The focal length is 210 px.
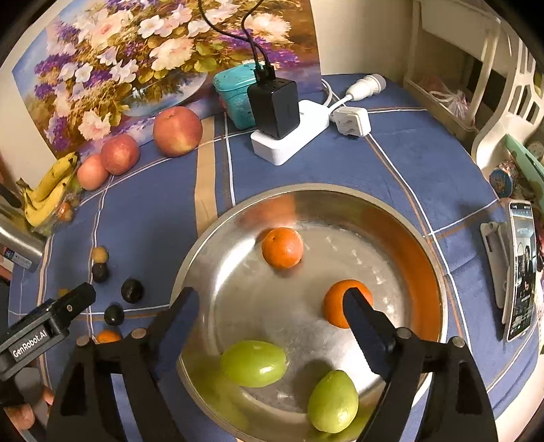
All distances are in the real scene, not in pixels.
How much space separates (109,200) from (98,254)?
11.4 cm

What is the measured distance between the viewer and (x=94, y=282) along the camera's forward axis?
0.693ft

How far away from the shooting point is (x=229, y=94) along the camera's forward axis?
244 mm

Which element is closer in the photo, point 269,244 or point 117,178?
point 269,244

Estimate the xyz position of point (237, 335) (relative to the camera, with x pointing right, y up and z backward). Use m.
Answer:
(-0.030, -0.100, -0.166)

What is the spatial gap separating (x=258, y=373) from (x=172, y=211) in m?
0.202

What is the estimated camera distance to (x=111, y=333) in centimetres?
15.8

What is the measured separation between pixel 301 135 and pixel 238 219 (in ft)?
0.456

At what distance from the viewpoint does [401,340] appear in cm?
5.8

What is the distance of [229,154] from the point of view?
0.275 metres

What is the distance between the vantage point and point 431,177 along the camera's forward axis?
218mm

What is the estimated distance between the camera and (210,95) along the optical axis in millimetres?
313

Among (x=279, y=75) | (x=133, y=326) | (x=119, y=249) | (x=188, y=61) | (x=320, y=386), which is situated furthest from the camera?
(x=279, y=75)

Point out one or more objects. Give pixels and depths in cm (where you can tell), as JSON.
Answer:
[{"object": "stand", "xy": [495, 263]}, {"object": "steel bowl", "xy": [426, 258], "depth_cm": 14.5}]

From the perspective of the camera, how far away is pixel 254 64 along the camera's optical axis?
10.05 inches

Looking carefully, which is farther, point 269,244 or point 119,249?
point 119,249

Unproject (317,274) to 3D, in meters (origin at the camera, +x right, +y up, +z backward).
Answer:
(0.041, -0.048, -0.185)

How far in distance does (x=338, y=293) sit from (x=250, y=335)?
3.36 inches
